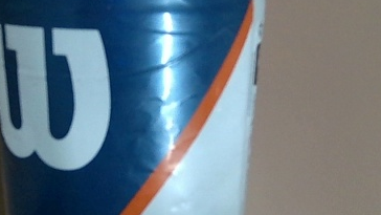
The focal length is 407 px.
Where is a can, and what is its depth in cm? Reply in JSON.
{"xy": [125, 108], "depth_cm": 8.9}
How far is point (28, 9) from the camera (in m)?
0.088
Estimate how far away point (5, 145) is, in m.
0.105
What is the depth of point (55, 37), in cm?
8.7
